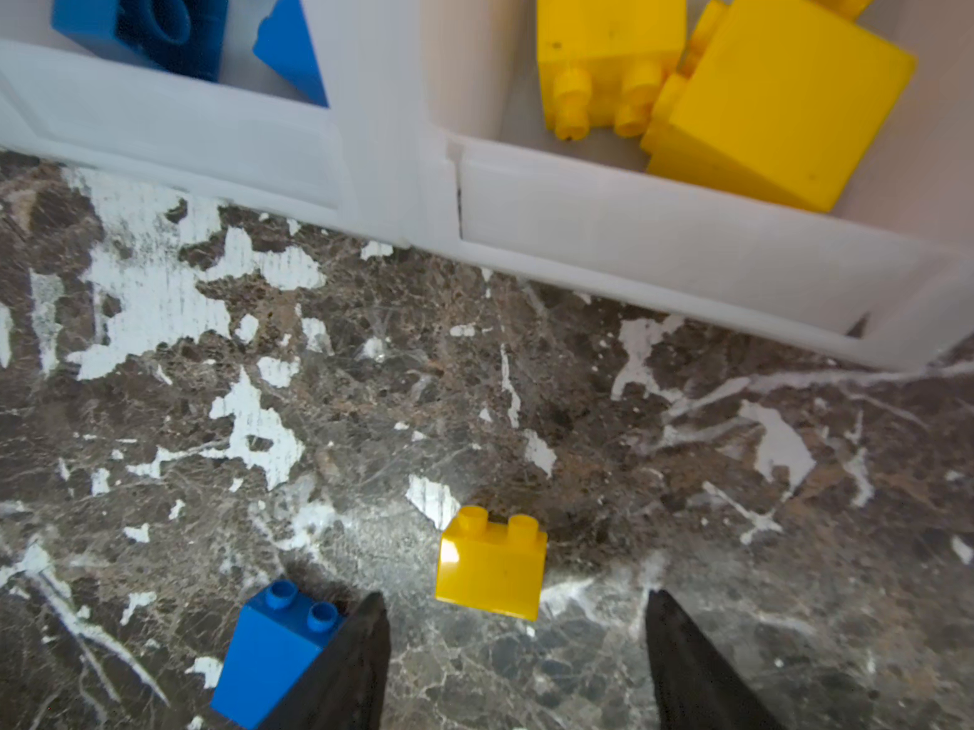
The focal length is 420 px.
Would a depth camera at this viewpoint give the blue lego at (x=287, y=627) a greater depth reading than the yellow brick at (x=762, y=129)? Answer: Yes
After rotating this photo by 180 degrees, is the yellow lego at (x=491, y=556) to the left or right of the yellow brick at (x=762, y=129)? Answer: Right
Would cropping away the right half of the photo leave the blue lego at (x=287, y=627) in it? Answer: Yes
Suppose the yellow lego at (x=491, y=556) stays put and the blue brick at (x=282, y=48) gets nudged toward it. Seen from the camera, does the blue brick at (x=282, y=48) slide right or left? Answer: Right
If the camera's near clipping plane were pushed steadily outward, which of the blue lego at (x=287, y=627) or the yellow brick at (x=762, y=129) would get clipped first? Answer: The yellow brick
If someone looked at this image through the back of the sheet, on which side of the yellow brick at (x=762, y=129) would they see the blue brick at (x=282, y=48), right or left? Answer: Right
